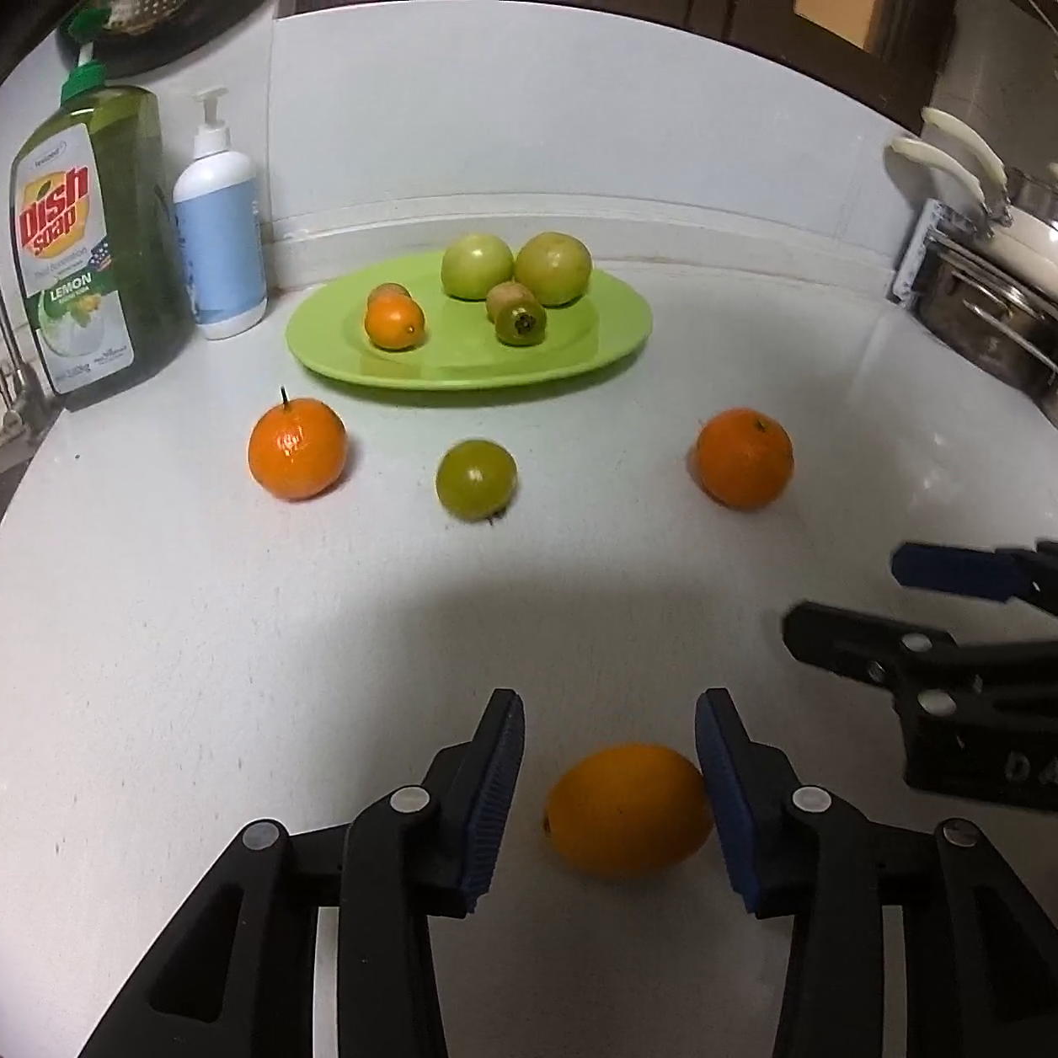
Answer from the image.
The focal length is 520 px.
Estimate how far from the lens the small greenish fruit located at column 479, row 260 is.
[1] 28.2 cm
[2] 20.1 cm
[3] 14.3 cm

1

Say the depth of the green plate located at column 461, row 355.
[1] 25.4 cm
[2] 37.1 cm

1

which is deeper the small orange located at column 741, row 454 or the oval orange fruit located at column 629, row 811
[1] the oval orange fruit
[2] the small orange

2

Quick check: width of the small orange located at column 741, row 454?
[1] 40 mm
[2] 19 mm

1

